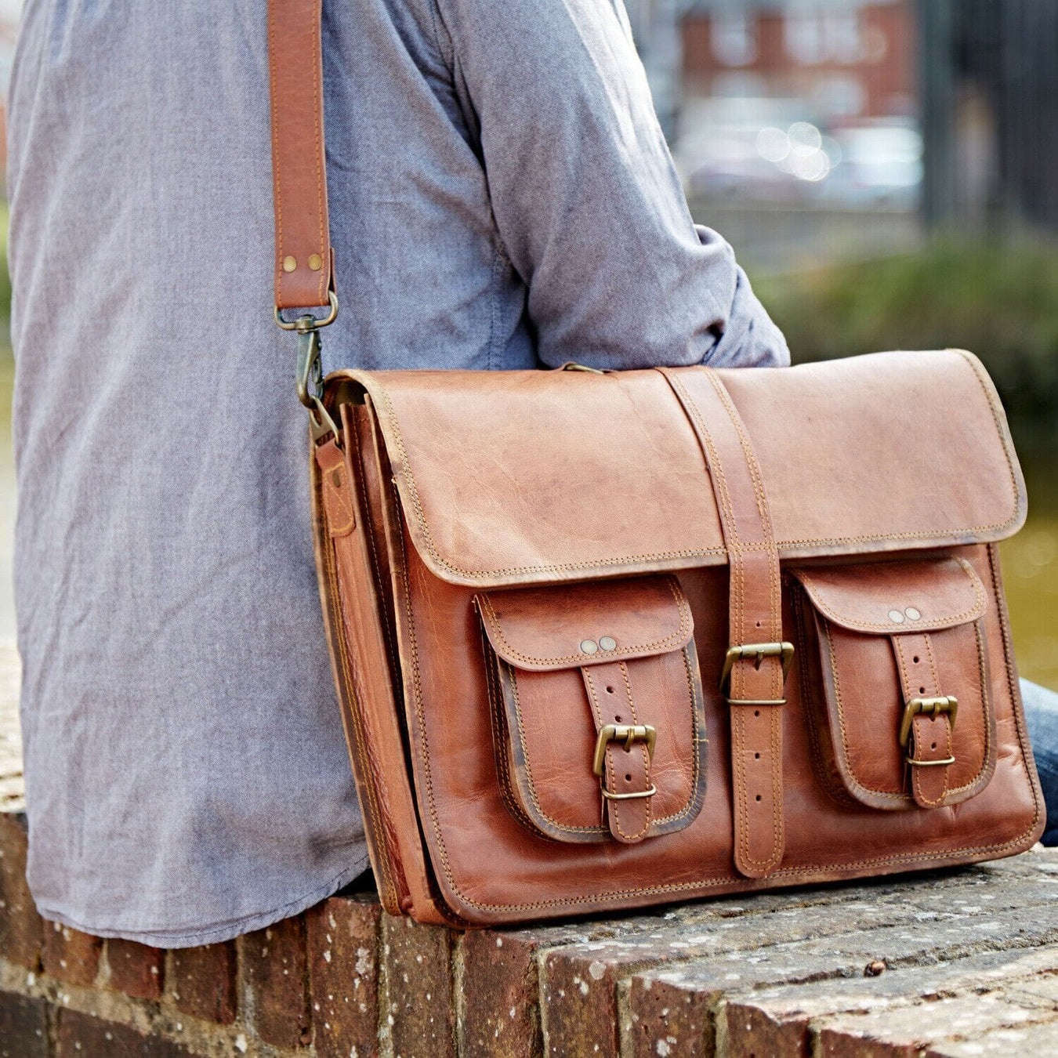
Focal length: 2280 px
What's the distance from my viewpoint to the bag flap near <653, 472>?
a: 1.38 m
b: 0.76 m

a

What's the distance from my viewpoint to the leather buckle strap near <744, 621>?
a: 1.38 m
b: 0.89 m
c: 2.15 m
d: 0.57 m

a

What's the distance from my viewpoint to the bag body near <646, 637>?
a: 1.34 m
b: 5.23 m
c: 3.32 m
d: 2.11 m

a

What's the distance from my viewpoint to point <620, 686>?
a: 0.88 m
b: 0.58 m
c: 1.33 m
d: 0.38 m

c

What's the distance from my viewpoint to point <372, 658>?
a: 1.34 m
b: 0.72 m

a

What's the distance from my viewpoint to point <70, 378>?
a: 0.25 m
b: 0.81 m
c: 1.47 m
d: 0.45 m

c

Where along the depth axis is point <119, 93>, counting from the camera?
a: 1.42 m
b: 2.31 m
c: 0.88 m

a

